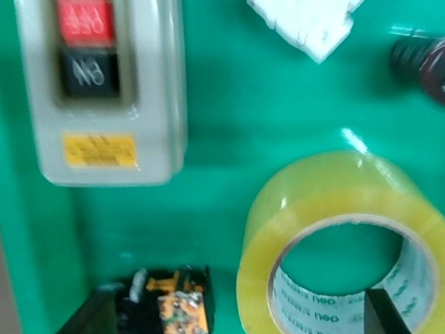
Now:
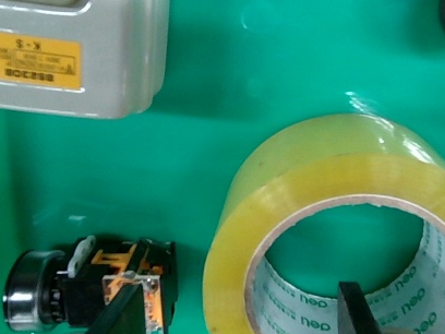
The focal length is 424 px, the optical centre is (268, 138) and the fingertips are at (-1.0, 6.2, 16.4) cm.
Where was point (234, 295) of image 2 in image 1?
[261, 301]
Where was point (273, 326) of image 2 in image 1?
[293, 322]
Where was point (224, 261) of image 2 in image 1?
[250, 276]
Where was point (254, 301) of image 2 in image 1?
[276, 304]
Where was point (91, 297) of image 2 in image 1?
[150, 315]
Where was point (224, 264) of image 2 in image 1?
[250, 279]
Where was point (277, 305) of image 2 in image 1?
[295, 305]
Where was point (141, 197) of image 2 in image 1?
[178, 233]
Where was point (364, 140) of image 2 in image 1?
[342, 173]
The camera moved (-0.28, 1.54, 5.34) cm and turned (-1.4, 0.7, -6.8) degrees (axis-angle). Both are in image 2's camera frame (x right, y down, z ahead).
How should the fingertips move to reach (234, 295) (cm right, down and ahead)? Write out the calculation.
In image 1: (261, 301)
Lens distortion: small
Corrected for the turn = (261, 301) rotated by (1.4, -0.7, 6.8) degrees = (237, 287)
Shift in y = 287 - 295 = -8 px, too small to triangulate
Depth: about 15.0 cm
Right of the camera = (x - centre x) * depth / focal length = (234 - 268) * 15.0 / 424 = -1.2 cm
Down from the camera = (y - centre y) * depth / focal length = (295 - 138) * 15.0 / 424 = 5.6 cm
Offset = (right, down, depth) - fingertips = (-1.2, 5.6, 15.0) - (-1.0, 6.2, 16.4) = (-0.2, -0.6, -1.4) cm
Between the fingers? yes
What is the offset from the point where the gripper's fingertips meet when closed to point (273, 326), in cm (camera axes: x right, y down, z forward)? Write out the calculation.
In image 1: (293, 322)
Lens distortion: small
Corrected for the turn = (293, 322) rotated by (1.4, -0.7, 6.8) degrees = (266, 311)
Shift in y = 311 - 326 = -15 px
Pixels from centre = 311 - 138 = 173 px
Depth = (focal length * move down - pixels from centre * move ahead) / shift = (424 * 1.54 - 173 * 5.34) / (-15) = (652.96 - 923.82) / (-15) = -270.86 / (-15) = 18.1 cm
Right of the camera = (x - centre x) * depth / focal length = (273 - 268) * 18.1 / 424 = 0.2 cm
Down from the camera = (y - centre y) * depth / focal length = (326 - 138) * 18.1 / 424 = 8.0 cm
Offset = (right, down, depth) - fingertips = (0.2, 8.0, 18.1) - (-1.0, 6.2, 16.4) = (1.2, 1.8, 1.7) cm
Between the fingers? no
